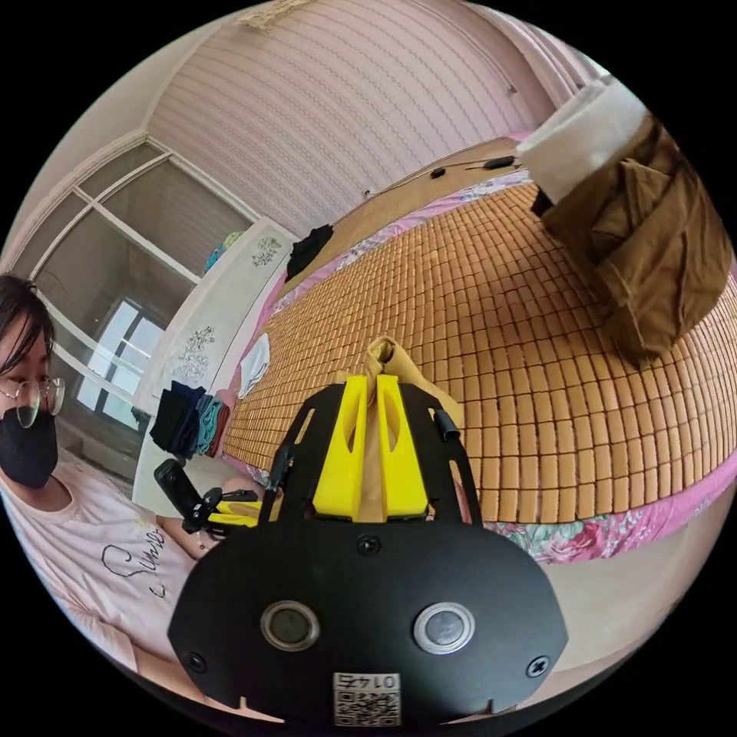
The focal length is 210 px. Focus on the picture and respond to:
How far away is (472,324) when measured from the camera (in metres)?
0.38

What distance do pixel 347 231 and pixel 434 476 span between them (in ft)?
5.24

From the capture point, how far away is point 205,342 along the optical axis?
3.970 ft

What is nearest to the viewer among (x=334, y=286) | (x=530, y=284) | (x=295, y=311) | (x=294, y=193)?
(x=530, y=284)

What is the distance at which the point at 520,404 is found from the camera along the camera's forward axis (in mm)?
261

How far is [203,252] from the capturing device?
5.276 ft

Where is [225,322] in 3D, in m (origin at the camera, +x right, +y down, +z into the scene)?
(-1.051, -0.392, 1.332)

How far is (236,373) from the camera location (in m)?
1.30

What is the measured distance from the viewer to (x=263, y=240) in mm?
1639

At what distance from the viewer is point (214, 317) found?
127.5 cm

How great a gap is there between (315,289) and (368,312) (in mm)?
545

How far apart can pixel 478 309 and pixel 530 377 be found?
6.82 inches

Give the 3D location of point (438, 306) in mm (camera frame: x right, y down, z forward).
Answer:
(152, -154, 449)

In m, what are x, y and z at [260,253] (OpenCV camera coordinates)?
(-0.980, -1.093, 1.604)

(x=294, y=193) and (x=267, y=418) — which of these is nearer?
(x=267, y=418)

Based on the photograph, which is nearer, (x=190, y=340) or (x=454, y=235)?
(x=454, y=235)

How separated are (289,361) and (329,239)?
4.050ft

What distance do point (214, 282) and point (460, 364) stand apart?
69.83 inches

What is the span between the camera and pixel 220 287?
1.33 meters

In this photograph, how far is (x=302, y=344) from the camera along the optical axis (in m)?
0.79

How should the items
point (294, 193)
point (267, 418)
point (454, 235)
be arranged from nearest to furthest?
point (454, 235)
point (267, 418)
point (294, 193)

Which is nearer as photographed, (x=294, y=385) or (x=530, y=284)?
(x=530, y=284)
